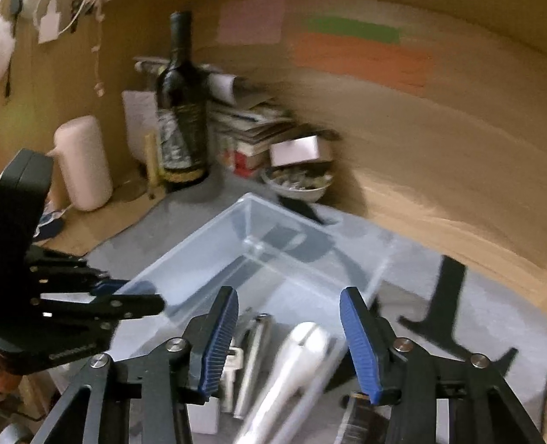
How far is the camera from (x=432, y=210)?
35.5cm

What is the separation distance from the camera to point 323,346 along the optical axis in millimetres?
189

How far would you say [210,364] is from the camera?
7.4 centimetres

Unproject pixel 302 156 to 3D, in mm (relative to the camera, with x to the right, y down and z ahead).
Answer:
(40, -92, 365)

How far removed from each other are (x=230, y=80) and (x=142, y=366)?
342mm

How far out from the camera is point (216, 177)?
1.302 feet

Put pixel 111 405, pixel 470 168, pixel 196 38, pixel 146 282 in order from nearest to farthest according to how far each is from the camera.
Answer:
pixel 111 405 < pixel 146 282 < pixel 470 168 < pixel 196 38

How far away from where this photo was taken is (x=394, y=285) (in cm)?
28.9

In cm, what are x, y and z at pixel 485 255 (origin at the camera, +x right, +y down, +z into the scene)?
(33.4, 5.1, 32.1)

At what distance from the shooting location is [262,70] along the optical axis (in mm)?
409

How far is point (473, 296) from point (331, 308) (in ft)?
0.647

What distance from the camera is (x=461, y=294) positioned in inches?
10.65

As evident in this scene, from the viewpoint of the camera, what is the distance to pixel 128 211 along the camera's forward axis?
38.8 cm

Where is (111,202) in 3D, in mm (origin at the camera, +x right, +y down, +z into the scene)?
(-284, -35, 404)

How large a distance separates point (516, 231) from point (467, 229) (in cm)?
8.5

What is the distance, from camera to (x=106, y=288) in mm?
171

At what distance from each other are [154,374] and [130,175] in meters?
0.500

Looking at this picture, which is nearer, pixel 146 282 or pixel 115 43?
pixel 146 282

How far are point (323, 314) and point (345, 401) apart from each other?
9.4cm

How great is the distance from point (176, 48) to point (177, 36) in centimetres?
1.8

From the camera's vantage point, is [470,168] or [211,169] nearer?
[470,168]

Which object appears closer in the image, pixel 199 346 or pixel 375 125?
pixel 199 346

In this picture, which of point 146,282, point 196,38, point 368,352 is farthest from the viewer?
point 196,38
